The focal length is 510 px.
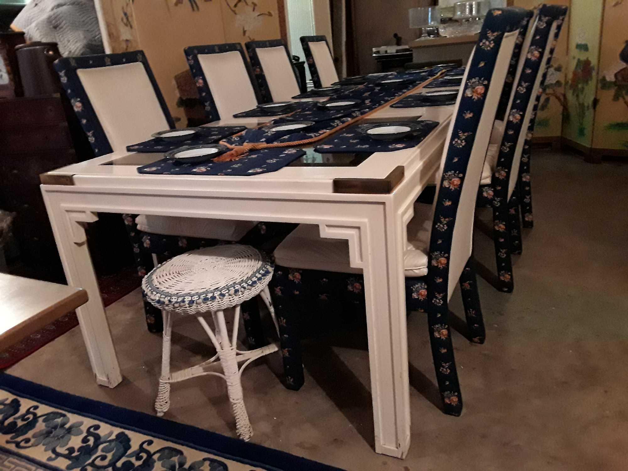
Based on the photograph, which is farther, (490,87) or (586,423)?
(586,423)

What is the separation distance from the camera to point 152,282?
1.27 m

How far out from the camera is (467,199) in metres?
1.25

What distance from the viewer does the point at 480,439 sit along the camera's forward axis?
1249 millimetres

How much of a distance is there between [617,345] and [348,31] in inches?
205

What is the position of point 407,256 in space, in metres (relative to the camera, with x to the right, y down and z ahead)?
(0.22, 0.05, 1.19)

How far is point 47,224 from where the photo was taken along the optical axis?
7.61 ft

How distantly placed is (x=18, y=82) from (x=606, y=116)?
11.2 feet

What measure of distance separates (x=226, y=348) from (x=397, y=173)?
2.00ft

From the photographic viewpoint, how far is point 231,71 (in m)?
2.46

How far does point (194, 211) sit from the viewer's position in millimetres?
1195

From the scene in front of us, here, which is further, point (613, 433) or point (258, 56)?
point (258, 56)

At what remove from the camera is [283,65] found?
9.83 feet

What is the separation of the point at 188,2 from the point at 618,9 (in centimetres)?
260

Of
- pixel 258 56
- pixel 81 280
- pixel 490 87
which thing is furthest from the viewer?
pixel 258 56

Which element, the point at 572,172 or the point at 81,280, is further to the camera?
the point at 572,172

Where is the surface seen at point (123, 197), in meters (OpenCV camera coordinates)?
(-0.47, -0.09, 1.26)

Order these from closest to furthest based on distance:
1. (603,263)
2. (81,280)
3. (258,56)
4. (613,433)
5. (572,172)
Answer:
(613,433) < (81,280) < (603,263) < (258,56) < (572,172)

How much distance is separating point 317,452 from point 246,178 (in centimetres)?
69

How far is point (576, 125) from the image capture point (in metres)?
3.78

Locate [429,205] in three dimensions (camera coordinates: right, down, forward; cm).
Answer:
(35, -9, 154)

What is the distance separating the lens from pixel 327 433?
132 cm

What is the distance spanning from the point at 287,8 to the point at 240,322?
2.60 m
